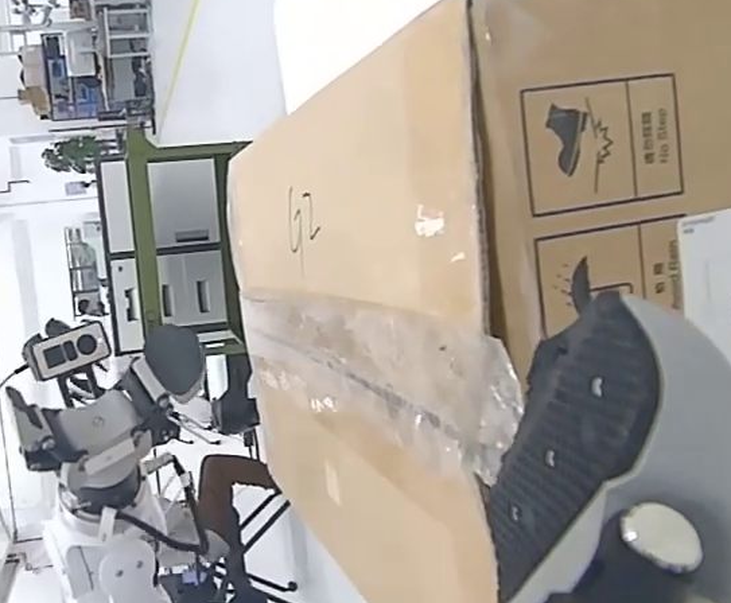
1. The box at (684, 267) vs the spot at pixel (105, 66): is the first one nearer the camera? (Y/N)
Y.
